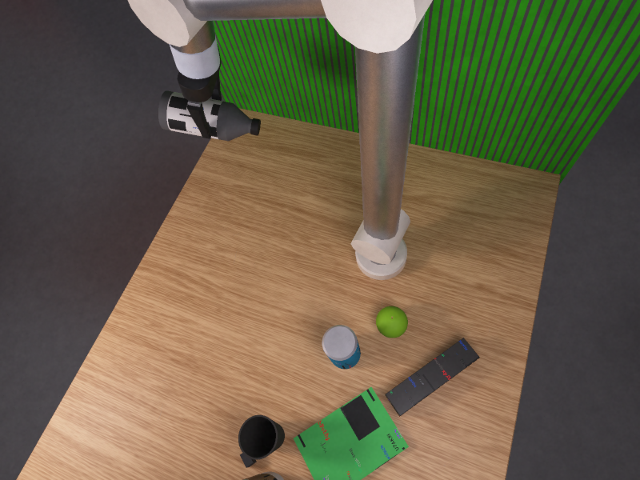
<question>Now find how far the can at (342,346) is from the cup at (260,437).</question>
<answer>10.2in</answer>
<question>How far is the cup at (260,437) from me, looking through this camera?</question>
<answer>32.1in</answer>
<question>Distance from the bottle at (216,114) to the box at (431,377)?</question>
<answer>24.9in</answer>
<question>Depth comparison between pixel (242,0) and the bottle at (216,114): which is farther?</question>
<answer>the bottle at (216,114)</answer>
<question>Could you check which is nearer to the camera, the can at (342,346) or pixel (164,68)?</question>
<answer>the can at (342,346)</answer>
